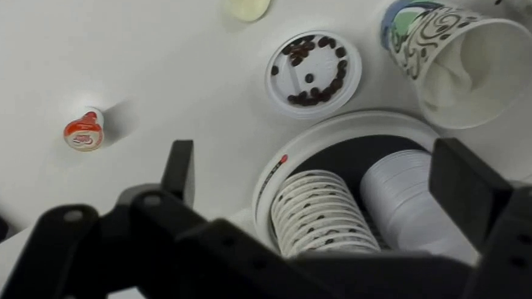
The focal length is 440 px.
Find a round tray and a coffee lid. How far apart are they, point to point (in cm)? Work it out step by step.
Round tray: at (373, 124), depth ≈ 43.6 cm
Coffee lid: at (321, 68), depth ≈ 42.3 cm
Offset across the image ≈ 7.6 cm
Depth offset = 43.6 - 42.3 = 1.3 cm
Distance = sqrt(offset across the image^2 + depth offset^2) = sqrt(7.6^2 + 1.3^2) = 7.7 cm
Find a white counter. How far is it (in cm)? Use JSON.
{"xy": [131, 28], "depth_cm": 38.0}
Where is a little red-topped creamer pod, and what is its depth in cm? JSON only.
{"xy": [83, 135], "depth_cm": 39.2}
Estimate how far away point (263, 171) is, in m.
0.467
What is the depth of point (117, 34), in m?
0.381
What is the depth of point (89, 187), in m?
0.461
